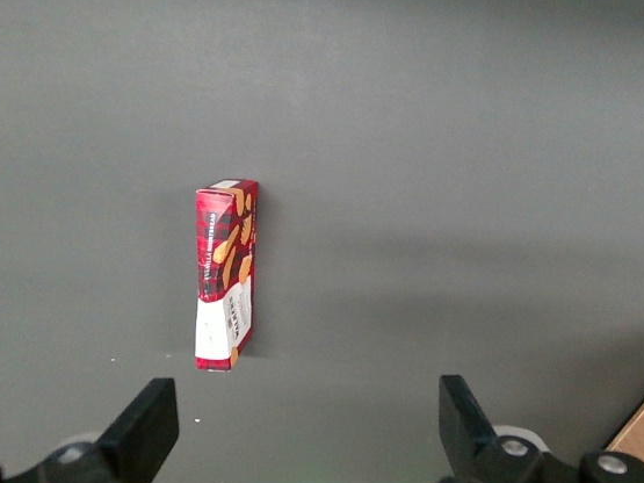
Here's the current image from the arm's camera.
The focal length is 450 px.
[INFO] lens-to-point at (x=367, y=314) distance: 0.572 m.
[INFO] the point at (x=411, y=215) depth (from camera): 0.533 m.
[INFO] estimated depth of the point at (x=66, y=424): 0.657 m.
